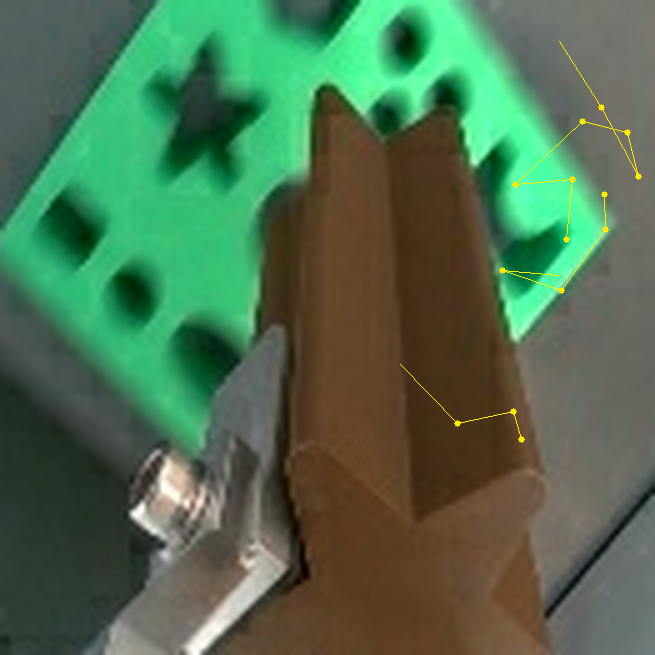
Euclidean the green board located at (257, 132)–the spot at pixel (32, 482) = 201 millimeters.
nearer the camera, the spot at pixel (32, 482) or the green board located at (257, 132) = The green board located at (257, 132).
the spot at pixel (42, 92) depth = 429 millimeters.
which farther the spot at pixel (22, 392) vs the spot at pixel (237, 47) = The spot at pixel (22, 392).
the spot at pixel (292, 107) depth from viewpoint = 389 millimeters.
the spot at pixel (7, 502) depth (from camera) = 436 millimeters.
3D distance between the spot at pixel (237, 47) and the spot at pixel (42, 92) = 121 millimeters.
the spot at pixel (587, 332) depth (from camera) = 491 millimeters.
